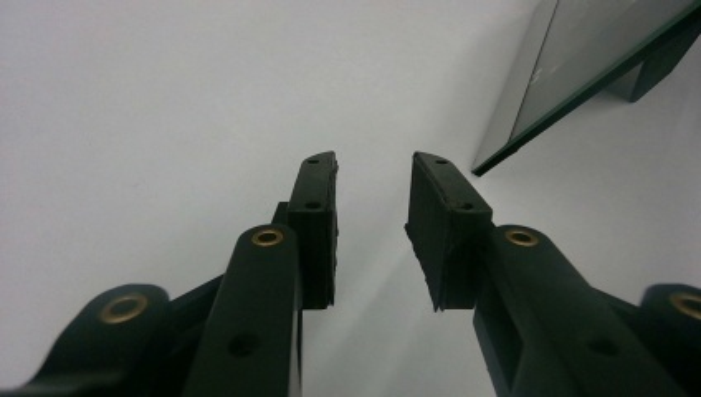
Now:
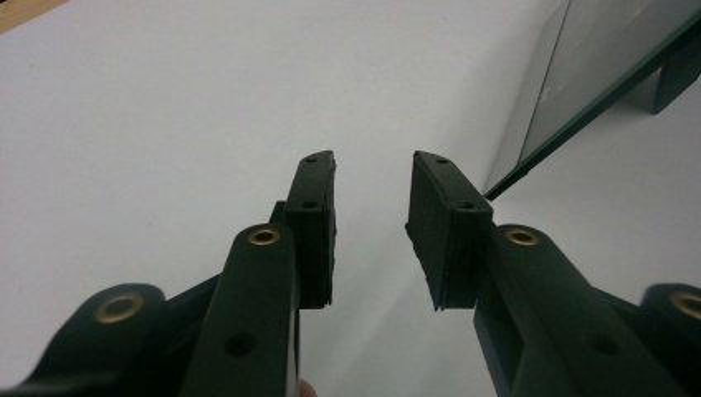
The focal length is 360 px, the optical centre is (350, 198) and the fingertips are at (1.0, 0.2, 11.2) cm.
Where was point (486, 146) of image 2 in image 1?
[476, 123]
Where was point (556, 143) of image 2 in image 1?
[546, 123]
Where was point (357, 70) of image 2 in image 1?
[351, 41]
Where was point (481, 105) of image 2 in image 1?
[473, 83]
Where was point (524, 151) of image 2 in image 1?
[516, 129]
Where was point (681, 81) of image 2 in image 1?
[658, 74]
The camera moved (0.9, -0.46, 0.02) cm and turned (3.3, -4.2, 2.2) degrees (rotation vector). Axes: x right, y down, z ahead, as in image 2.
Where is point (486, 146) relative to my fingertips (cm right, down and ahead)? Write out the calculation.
In image 1: (476, 123)
Lens distortion: small
With the camera's turn undone = (476, 123) rotated by (-3.3, 4.2, -2.2) degrees = (502, 137)
Parallax in x = 502 - 486 = 16 px
Pixels from centre = 502 - 350 = 152 px
Depth = (focal length * move right - pixels from centre * move ahead) / parallax = (360 * 0.9 - 152 * 0.02) / 16 = (324 - 3.04) / 16 = 320.96 / 16 = 20.1 cm
Right of the camera = (x - centre x) * depth / focal length = (486 - 350) * 20.1 / 360 = 7.6 cm
Down from the camera = (y - centre y) * depth / focal length = (146 - 198) * 20.1 / 360 = -2.9 cm
From the fingertips = (right, down, depth) - fingertips = (7.6, -2.9, 20.1) - (1.0, 0.2, 11.2) = (6.6, -3.1, 8.9) cm
Would closing now pinch that exact spot? no
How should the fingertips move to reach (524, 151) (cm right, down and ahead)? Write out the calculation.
In image 1: (516, 129)
Lens distortion: small
With the camera's turn undone = (516, 129) rotated by (-3.3, 4.2, -2.2) degrees = (545, 141)
Parallax in x = 545 - 524 = 21 px
Pixels from centre = 545 - 350 = 195 px
Depth = (focal length * move right - pixels from centre * move ahead) / parallax = (360 * 0.9 - 195 * 0.02) / 21 = (324 - 3.9) / 21 = 320.1 / 21 = 15.2 cm
Right of the camera = (x - centre x) * depth / focal length = (524 - 350) * 15.2 / 360 = 7.3 cm
Down from the camera = (y - centre y) * depth / focal length = (151 - 198) * 15.2 / 360 = -2.0 cm
From the fingertips = (right, down, depth) - fingertips = (7.3, -2.0, 15.2) - (1.0, 0.2, 11.2) = (6.3, -2.2, 4.0) cm
Would closing now pinch that exact spot? no
